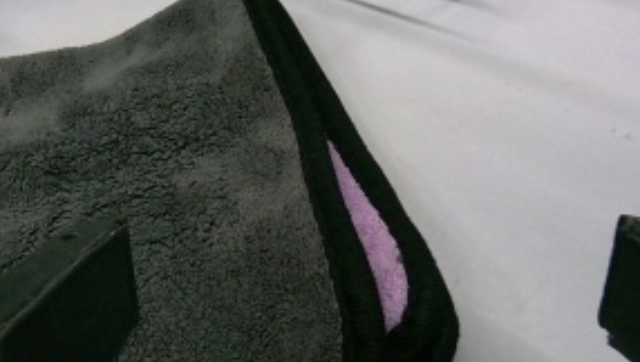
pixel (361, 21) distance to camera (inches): 9.3
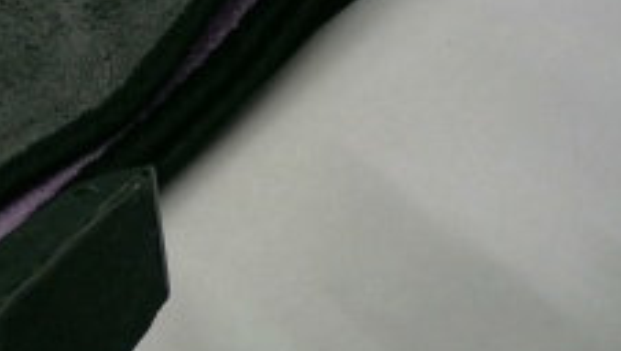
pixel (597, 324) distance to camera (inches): 4.4
